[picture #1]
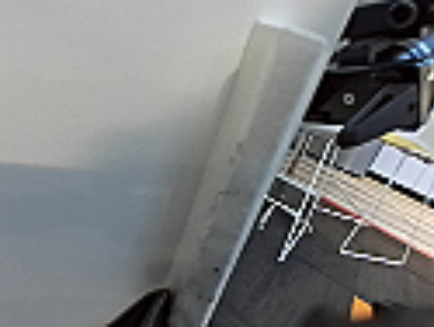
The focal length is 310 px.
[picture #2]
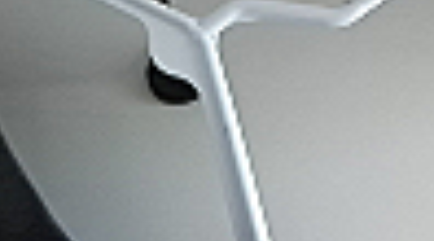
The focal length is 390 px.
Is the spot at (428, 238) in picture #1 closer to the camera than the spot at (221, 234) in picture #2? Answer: no
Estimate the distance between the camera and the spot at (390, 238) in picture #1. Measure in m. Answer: 2.51m
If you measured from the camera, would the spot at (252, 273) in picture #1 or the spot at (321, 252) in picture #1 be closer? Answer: the spot at (252, 273) in picture #1
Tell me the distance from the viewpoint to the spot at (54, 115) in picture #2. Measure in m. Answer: 0.23m
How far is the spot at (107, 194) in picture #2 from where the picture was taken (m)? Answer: 0.21m
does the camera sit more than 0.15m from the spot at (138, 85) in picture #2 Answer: yes
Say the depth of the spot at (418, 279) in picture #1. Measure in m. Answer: 2.11m
